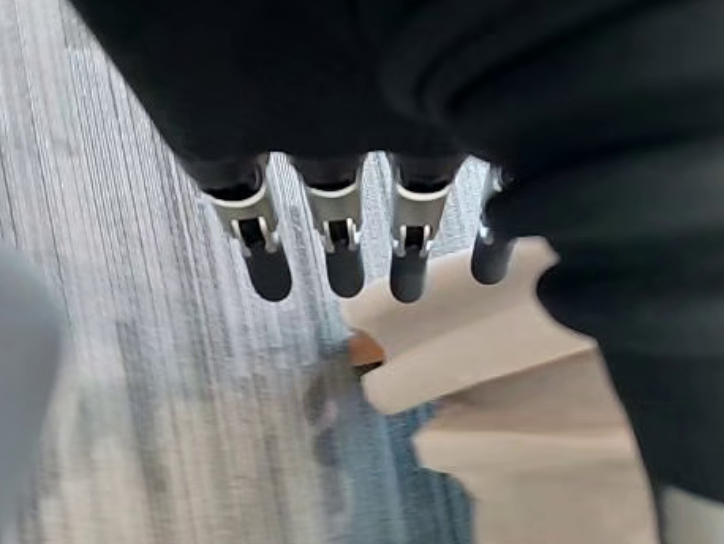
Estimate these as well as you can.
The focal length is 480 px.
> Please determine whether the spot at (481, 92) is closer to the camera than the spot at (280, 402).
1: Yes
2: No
1: Yes
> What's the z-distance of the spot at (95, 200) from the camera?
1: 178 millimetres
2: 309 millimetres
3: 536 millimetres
3: 536 millimetres
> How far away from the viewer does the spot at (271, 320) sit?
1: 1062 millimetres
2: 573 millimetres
2: 573 millimetres
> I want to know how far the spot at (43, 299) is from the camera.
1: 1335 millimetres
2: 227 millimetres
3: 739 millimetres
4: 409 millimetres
2: 227 millimetres
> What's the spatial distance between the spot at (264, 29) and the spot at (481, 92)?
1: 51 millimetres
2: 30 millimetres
2: 30 millimetres
